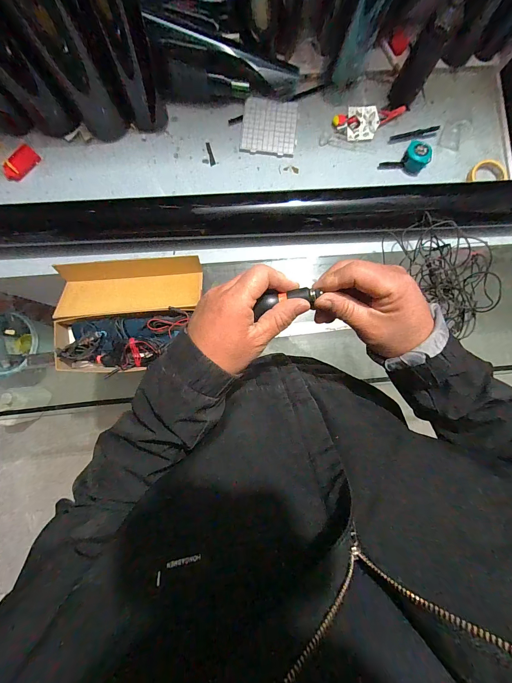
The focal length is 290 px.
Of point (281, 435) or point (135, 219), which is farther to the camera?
point (135, 219)

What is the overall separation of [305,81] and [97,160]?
597 mm

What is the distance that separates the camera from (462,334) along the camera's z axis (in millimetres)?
743

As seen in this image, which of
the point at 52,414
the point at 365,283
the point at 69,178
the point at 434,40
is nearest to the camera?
the point at 365,283

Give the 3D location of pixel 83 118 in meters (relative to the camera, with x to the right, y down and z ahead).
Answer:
(-0.440, -0.567, 0.744)

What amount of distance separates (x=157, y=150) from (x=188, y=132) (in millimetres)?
97

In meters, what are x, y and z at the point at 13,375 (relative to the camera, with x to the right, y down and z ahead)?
(-1.069, 0.148, 1.288)

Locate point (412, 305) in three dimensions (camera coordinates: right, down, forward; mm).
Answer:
(143, -33, 267)

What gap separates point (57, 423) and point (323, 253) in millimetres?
1495

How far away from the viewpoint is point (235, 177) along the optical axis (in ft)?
2.630

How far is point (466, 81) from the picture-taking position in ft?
2.591

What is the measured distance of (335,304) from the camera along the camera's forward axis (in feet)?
0.947

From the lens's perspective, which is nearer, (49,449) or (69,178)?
(69,178)

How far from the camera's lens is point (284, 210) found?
0.841 metres

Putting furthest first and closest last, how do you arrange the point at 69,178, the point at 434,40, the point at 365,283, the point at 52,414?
the point at 52,414 > the point at 69,178 > the point at 434,40 > the point at 365,283

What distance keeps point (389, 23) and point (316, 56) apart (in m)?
0.193

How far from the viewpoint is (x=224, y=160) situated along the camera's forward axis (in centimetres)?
79.6

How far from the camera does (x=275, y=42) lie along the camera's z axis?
0.787 meters

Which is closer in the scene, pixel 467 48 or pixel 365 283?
pixel 365 283

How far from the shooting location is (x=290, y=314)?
0.280m

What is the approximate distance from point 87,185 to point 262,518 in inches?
35.92

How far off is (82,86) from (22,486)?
1679 millimetres

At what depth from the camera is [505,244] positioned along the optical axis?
0.792m
